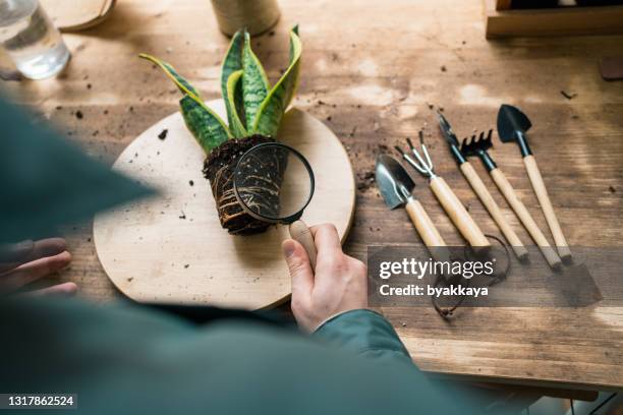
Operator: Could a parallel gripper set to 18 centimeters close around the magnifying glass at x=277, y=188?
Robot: Yep.
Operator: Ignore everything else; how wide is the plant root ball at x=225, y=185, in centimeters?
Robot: 9.3
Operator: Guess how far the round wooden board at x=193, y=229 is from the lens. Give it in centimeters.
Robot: 98.9
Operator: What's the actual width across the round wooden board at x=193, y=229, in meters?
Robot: 0.325
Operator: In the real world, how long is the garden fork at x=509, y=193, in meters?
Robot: 0.188
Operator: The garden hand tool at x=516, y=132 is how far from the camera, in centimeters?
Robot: 100.9
